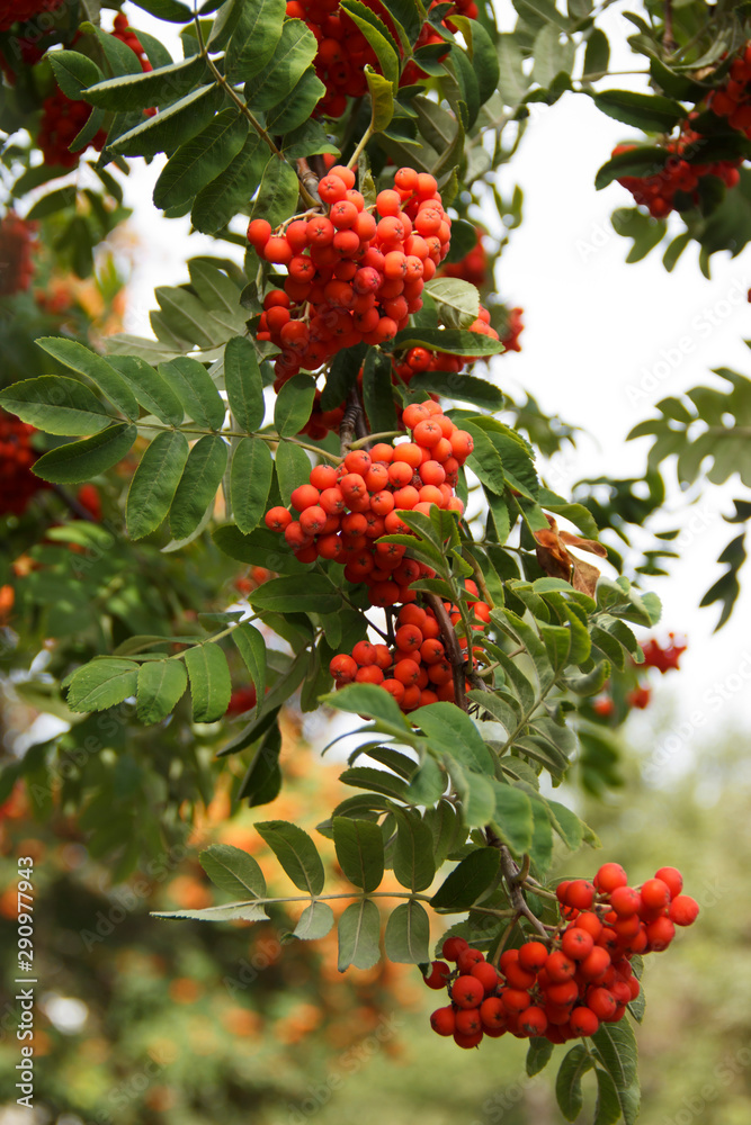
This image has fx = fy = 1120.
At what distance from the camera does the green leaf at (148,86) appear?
approximately 36 centimetres
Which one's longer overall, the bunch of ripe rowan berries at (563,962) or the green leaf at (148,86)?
the bunch of ripe rowan berries
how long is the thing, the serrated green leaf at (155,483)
approximately 4 centimetres
